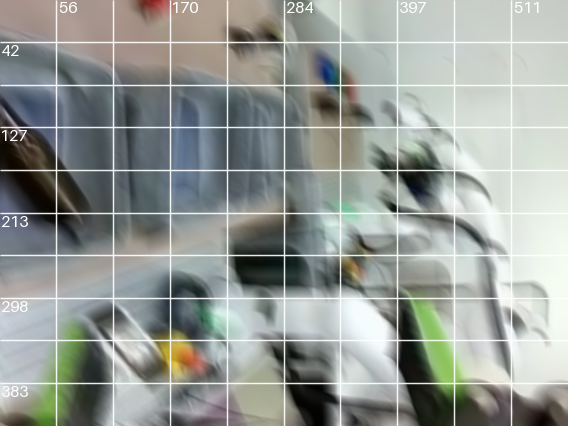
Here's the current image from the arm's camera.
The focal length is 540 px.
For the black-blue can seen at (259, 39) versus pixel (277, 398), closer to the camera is the black-blue can seen at (259, 39).
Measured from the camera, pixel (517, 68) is 3.43 m away.
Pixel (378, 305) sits 2.78 m from the camera.
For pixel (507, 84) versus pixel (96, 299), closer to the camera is pixel (96, 299).
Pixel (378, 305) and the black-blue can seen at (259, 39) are 1.94 m apart.
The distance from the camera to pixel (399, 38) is 3.69 m.
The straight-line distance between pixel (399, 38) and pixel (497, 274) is 2.87 m.
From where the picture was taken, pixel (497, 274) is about 1.20 m away.
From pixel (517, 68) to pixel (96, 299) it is 3.39 m.
